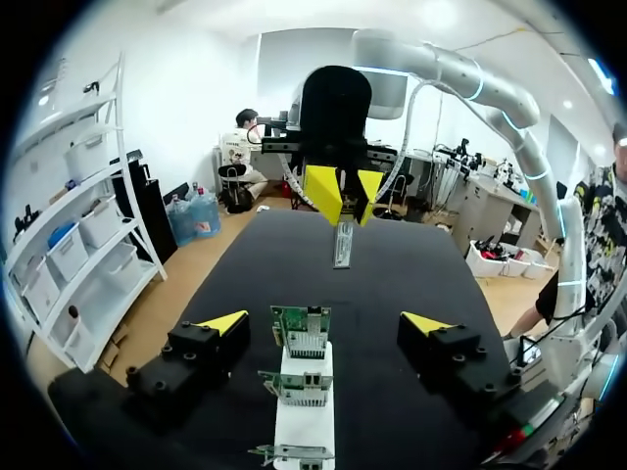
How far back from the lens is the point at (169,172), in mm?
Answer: around 1697 millimeters
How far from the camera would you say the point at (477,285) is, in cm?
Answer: around 42.8 centimeters
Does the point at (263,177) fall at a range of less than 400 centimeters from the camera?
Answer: yes
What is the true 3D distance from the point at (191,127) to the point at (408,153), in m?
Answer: around 2.635 meters
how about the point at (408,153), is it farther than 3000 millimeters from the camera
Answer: no
